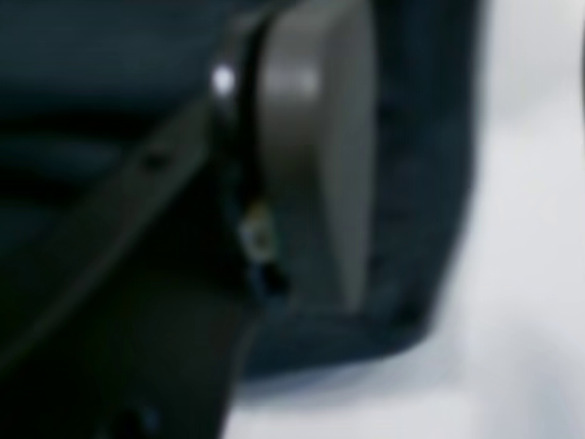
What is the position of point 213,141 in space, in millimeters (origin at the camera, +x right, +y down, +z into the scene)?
(-8, -9, 88)

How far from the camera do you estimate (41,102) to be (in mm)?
165

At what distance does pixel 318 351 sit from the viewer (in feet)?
0.597

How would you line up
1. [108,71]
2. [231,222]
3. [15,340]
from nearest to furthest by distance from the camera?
[15,340] < [231,222] < [108,71]

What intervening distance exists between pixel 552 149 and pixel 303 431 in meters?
0.098

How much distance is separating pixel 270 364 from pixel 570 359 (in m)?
0.088

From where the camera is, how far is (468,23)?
18.3 centimetres

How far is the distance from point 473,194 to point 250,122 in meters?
0.118

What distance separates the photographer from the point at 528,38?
197 mm

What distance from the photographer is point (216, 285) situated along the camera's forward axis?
0.092m

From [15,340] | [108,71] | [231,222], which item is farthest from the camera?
[108,71]

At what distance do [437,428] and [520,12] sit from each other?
0.375 ft

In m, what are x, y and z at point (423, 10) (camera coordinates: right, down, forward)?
(0.031, -0.051, 0.177)

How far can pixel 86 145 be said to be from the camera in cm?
17.1

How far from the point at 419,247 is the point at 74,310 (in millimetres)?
124

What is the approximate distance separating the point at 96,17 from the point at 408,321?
0.320ft

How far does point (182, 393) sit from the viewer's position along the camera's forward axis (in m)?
0.088

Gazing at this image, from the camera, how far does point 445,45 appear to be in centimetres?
18.1

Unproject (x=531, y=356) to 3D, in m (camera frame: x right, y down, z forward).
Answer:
(0.066, 0.039, 0.206)

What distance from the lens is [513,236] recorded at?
0.201 metres

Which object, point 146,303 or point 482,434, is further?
point 482,434

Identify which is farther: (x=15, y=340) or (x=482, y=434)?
(x=482, y=434)

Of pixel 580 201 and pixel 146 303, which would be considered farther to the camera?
pixel 580 201
